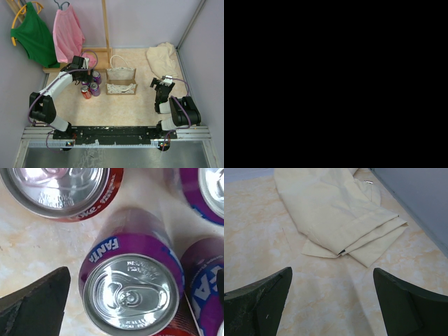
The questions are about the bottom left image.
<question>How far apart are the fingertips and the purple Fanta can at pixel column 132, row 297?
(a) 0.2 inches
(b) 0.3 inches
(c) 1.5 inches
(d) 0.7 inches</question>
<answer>(d)</answer>
